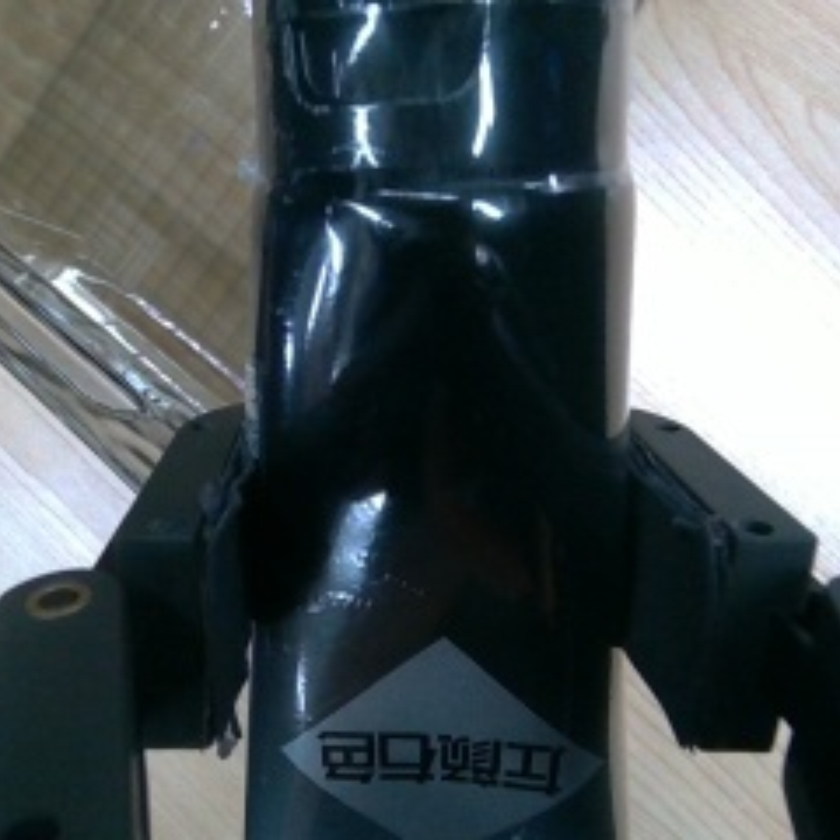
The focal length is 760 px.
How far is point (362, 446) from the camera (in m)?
0.077
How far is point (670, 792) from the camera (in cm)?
22.4
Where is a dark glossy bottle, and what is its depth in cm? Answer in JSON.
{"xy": [439, 411], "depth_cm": 7.5}
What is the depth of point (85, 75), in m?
0.260
